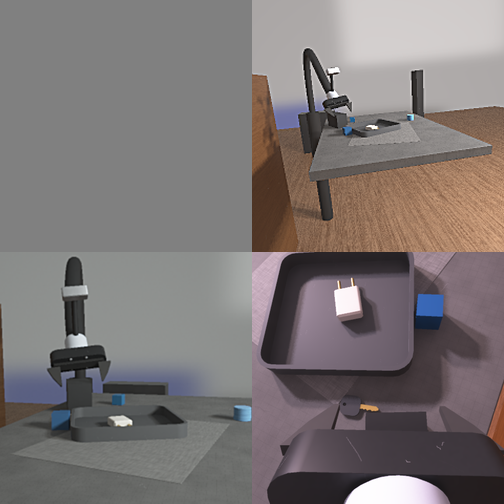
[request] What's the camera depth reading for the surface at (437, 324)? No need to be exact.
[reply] About 26 cm from the camera.
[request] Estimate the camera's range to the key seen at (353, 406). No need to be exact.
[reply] I'd estimate 25 cm.
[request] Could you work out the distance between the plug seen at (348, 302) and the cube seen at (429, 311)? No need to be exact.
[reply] Somewhere around 10 cm.
